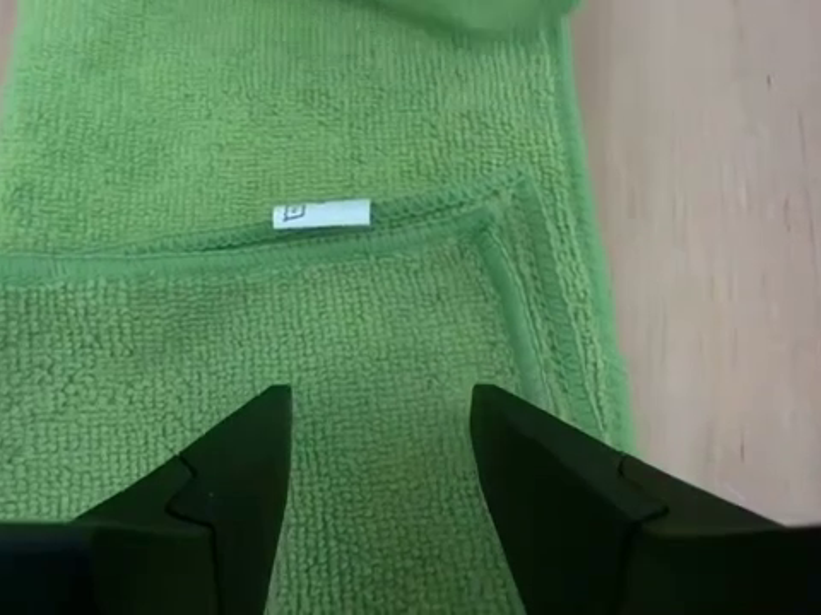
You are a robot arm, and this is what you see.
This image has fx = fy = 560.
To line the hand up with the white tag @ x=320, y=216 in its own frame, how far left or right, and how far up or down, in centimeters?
left by 1.5 centimeters and up by 3.1 centimeters

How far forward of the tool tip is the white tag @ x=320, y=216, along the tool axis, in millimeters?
about 33 millimeters

